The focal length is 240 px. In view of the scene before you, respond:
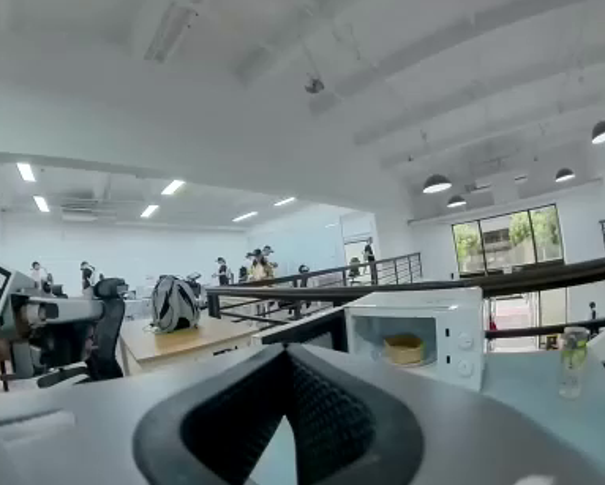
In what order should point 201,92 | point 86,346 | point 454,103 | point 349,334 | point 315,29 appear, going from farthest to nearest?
point 454,103, point 201,92, point 315,29, point 349,334, point 86,346

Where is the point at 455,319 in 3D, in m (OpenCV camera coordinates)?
(0.437, 0.223, 0.614)

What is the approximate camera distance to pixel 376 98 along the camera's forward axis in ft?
12.14

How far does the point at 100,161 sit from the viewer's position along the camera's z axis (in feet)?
5.49

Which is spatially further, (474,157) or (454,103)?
(474,157)

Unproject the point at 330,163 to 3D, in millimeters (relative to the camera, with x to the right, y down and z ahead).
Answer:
(540, -1470, 4321)

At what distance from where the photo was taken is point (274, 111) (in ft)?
11.20

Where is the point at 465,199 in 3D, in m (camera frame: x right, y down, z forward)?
(4.431, -1.108, 5.818)

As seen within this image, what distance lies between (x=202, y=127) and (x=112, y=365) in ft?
8.63

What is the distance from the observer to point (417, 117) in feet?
13.09

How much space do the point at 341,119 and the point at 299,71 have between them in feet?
4.96

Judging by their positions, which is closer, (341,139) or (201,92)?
(201,92)

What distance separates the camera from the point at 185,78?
7.825 ft

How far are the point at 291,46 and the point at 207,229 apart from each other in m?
4.58

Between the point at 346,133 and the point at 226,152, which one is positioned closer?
the point at 226,152

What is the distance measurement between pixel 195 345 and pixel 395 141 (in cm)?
526.2

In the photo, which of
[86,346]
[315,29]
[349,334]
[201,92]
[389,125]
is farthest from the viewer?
[389,125]

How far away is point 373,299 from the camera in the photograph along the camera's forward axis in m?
0.94

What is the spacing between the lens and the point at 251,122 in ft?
10.17

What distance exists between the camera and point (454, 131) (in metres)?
4.39

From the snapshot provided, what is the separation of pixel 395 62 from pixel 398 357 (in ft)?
12.56

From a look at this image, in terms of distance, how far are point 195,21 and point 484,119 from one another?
528.3 centimetres

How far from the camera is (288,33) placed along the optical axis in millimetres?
2247
